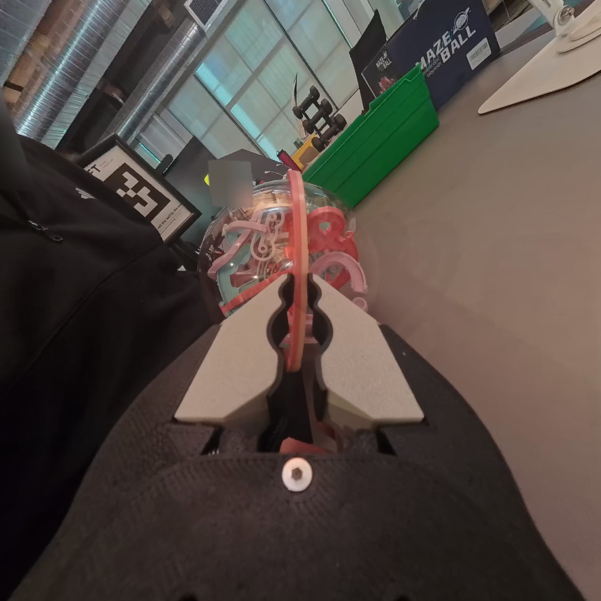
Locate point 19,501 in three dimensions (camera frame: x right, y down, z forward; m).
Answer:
(-0.163, 0.117, 0.146)

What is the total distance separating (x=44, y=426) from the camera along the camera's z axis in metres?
0.17

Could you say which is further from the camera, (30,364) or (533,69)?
(533,69)

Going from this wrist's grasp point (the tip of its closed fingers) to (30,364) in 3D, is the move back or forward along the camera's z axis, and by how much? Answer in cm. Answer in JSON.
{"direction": "forward", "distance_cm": 2.3}

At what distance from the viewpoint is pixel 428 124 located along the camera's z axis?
46.2 centimetres

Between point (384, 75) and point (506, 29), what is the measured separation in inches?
12.31

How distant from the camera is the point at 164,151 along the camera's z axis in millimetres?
4429

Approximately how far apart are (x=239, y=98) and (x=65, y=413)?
5731 millimetres

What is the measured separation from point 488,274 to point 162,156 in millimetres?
5597

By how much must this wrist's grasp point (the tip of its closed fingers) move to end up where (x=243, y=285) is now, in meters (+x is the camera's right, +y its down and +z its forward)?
(-0.040, 0.004, 0.021)

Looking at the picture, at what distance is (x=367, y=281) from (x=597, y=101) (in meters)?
0.24

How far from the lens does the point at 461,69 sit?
1.656 feet

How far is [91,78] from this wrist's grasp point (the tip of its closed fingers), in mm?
4052

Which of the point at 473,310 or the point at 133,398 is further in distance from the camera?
the point at 133,398

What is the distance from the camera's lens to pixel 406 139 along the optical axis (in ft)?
1.53

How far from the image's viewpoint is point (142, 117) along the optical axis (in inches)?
153.05

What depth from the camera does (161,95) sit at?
3.81 metres

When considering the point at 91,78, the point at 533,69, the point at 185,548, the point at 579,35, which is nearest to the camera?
the point at 185,548

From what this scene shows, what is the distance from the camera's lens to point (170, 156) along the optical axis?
337.4 cm

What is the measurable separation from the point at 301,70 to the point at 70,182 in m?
5.66

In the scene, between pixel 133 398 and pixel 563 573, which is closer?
pixel 563 573

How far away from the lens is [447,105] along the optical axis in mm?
510

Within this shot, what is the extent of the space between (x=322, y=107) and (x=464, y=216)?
1292mm

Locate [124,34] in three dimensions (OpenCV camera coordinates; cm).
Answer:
(-178.6, -269.9, 256.2)

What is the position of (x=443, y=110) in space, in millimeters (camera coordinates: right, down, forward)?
(288, -381, 507)

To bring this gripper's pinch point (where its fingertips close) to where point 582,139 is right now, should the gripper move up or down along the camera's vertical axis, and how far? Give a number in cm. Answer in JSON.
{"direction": "up", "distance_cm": 11.4}

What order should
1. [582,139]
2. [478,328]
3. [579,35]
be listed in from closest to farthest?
[478,328] < [582,139] < [579,35]
